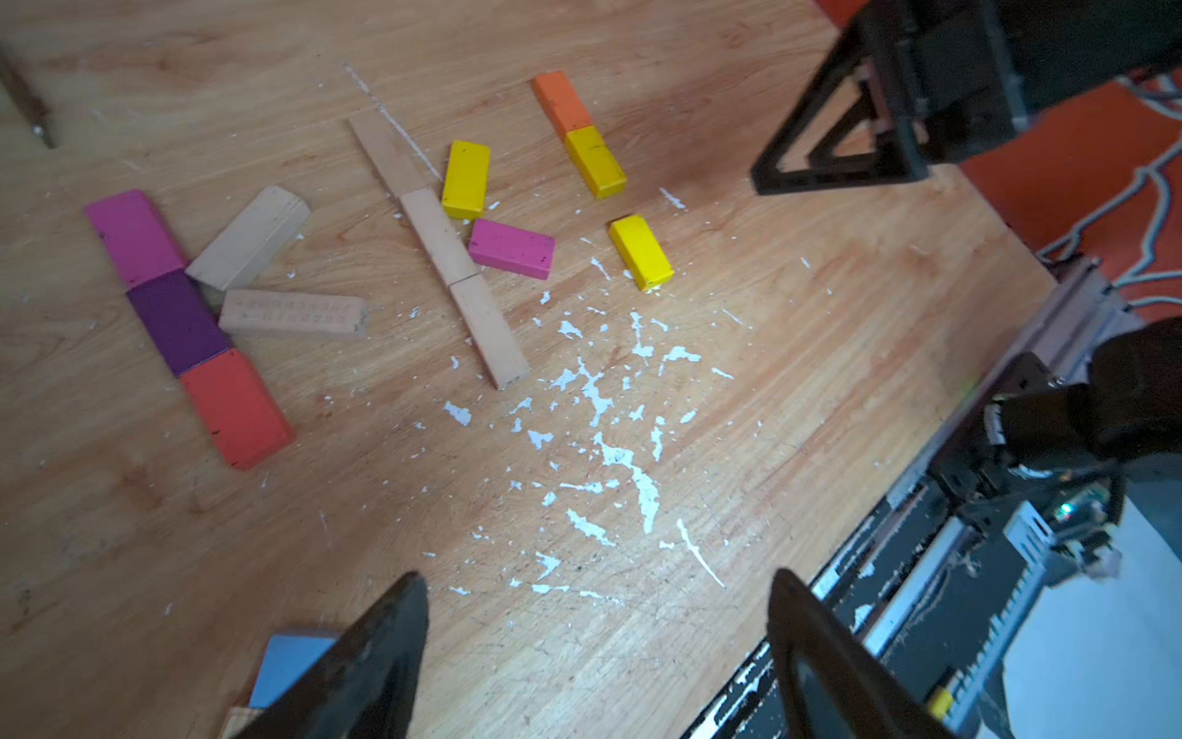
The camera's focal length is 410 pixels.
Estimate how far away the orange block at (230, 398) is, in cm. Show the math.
Actual size ≈ 6.3 cm
Edges: (207, 361), (266, 457)
Size in the image = sqrt((266 - 207)^2 + (457 - 361)^2) = 113 px
Depth = focal length * actual size / size in the image = 410 * 6.3 / 113 = 22.9 cm
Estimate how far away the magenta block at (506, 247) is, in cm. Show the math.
Actual size ≈ 6.1 cm
Edges: (470, 238), (552, 259)
Size in the image = sqrt((552 - 470)^2 + (259 - 238)^2) = 85 px
Depth = focal length * actual size / size in the image = 410 * 6.1 / 85 = 29.4 cm
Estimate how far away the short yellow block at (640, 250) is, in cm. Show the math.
Actual size ≈ 6.0 cm
Edges: (622, 218), (659, 284)
Size in the image = sqrt((659 - 622)^2 + (284 - 218)^2) = 76 px
Depth = focal length * actual size / size in the image = 410 * 6.0 / 76 = 32.4 cm
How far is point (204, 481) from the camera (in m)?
0.231
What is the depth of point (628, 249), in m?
0.334
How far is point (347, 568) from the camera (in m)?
0.234
